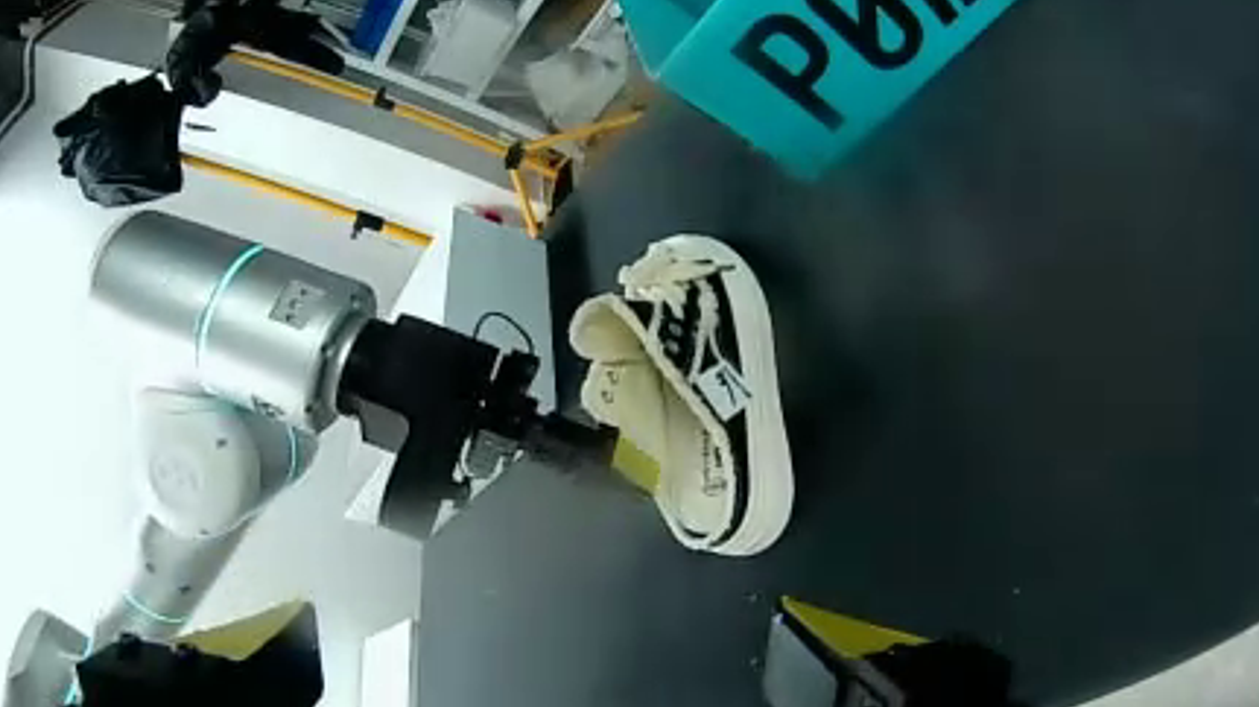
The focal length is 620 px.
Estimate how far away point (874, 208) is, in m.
0.355
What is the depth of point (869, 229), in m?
0.357
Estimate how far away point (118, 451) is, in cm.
146.0
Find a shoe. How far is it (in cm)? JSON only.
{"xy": [711, 398], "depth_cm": 37.2}
